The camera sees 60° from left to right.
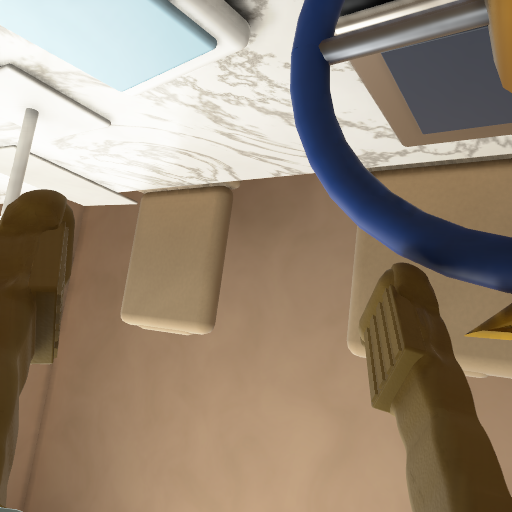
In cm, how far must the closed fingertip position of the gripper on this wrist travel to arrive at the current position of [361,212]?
4.9

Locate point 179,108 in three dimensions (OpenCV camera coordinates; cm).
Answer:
(-11.8, -22.7, 68.7)

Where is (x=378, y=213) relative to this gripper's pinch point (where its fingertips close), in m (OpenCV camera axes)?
(0.047, -0.018, 0.009)

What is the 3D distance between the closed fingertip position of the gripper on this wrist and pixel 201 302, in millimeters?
1514

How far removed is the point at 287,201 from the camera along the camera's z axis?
2.295m

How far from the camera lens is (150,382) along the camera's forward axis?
8.298ft

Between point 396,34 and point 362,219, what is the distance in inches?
2.73

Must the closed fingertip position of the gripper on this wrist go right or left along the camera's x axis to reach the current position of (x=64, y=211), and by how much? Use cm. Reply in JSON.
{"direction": "left", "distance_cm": 4.1}

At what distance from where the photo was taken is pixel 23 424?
2.874 metres

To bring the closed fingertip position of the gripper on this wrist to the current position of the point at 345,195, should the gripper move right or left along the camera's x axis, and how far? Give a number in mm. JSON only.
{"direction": "right", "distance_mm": 38}

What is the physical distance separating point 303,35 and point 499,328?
129 mm

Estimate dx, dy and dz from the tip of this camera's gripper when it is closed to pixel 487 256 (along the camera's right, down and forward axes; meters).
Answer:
(0.072, -0.004, -0.011)

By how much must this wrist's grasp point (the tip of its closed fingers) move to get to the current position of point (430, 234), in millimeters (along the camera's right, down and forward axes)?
(60, -11, -2)

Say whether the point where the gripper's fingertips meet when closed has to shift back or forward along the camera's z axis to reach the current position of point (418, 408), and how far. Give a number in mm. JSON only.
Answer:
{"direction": "back", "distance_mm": 35}

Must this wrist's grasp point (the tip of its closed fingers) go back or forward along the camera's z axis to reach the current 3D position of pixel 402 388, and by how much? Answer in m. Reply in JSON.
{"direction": "back", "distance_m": 0.026}

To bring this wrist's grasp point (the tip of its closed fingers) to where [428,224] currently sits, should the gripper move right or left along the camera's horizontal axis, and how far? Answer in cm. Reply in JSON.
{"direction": "right", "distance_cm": 6.0}

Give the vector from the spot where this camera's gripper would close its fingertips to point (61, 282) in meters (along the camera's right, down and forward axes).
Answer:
(-0.034, 0.001, -0.039)

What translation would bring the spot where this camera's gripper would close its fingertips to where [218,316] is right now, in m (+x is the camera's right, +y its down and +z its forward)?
(-0.192, 0.317, 2.237)

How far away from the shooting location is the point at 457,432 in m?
0.087
